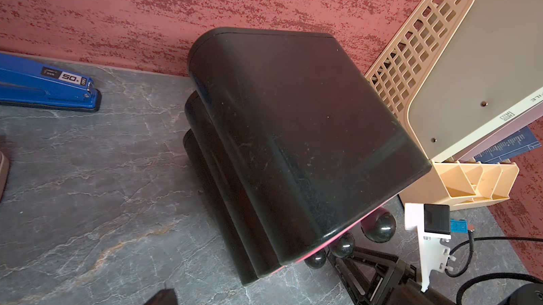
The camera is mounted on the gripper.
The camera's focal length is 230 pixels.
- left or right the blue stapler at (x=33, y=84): Left.
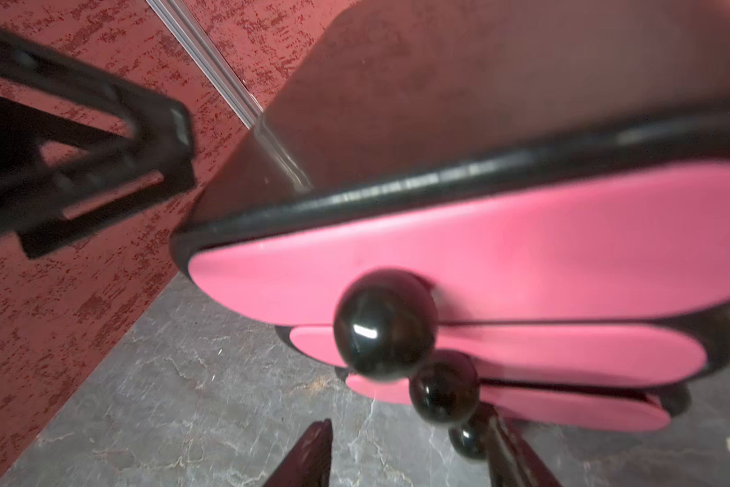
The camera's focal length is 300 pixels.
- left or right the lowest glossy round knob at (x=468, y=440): Right.
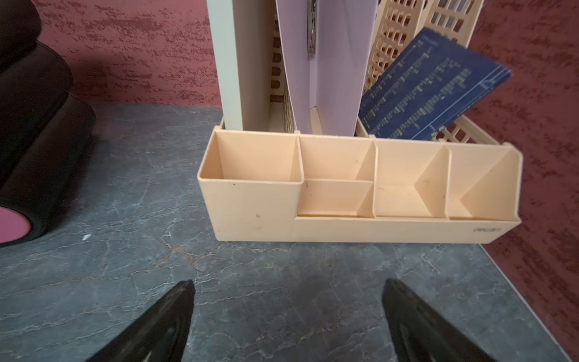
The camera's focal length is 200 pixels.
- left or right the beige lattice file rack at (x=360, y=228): Right.
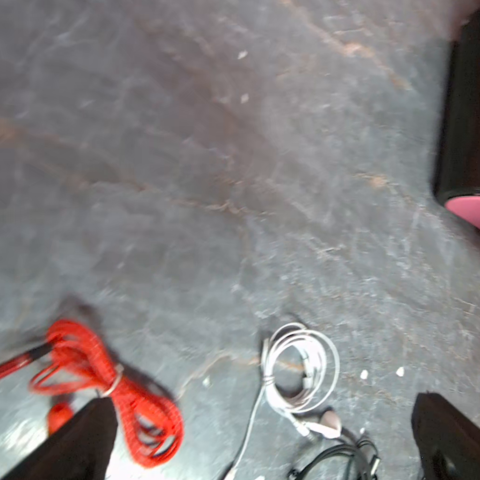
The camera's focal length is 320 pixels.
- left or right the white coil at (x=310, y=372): Right.
